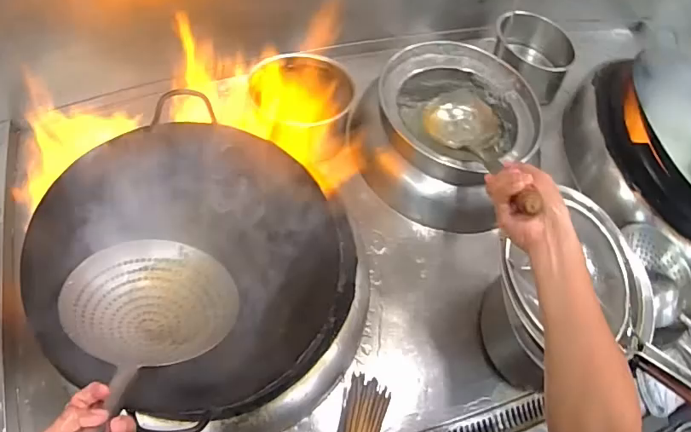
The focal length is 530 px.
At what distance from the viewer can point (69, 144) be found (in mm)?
705

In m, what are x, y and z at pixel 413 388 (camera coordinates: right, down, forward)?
(0.118, 0.269, 0.805)

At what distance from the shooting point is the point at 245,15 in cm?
108.3

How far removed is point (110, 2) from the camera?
0.928 meters

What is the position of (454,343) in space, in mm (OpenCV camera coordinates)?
(188, 205, 844)

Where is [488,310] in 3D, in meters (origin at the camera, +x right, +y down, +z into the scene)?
(0.246, 0.152, 0.855)

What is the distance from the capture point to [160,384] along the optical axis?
0.556m

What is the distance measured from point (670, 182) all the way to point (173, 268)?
92.1 cm

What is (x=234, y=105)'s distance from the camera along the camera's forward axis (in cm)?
77.9

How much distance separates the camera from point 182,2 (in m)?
1.002

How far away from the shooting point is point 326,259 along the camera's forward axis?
69.8 centimetres

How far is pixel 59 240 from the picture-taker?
637 millimetres

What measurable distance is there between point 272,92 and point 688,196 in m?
0.817

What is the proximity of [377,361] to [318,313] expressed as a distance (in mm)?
202

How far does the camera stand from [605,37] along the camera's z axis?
1325 mm
